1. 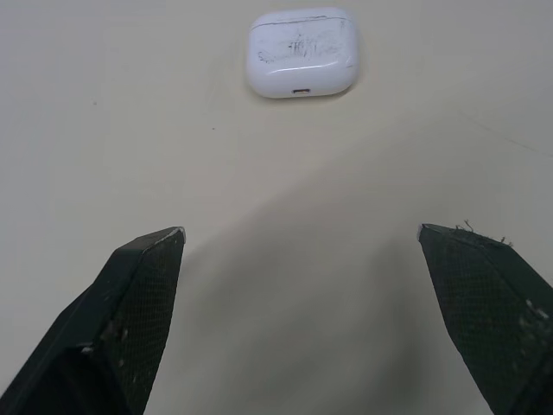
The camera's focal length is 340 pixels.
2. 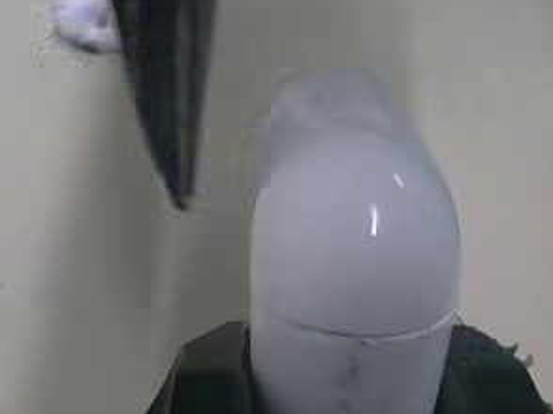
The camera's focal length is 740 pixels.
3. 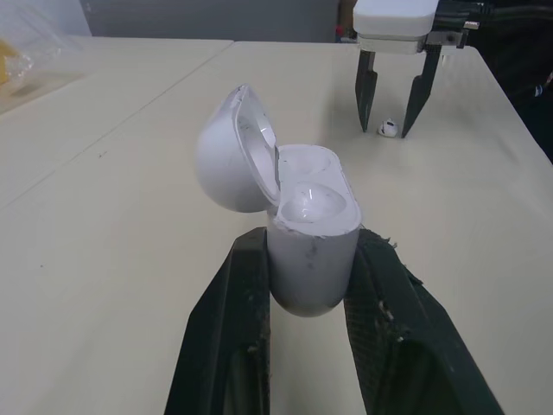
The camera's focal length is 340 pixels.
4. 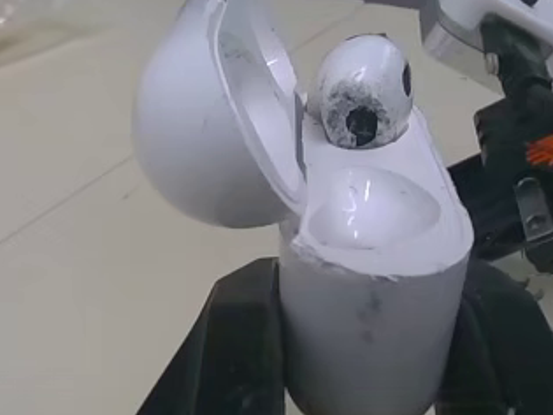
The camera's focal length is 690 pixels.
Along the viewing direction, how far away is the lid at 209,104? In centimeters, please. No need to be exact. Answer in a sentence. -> I'd estimate 7 cm.
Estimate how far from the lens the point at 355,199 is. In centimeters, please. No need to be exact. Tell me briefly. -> Looks like 7 cm.
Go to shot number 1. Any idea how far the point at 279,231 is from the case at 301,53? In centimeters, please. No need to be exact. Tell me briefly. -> Close to 8 cm.
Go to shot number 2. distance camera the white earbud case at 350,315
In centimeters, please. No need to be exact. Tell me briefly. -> 7 cm from the camera.
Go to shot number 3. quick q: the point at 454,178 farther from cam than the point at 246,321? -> yep
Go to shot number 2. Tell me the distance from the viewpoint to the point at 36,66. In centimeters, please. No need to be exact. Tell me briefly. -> 22 cm or so.
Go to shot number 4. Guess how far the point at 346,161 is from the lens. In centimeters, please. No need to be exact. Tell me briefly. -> Close to 8 cm.
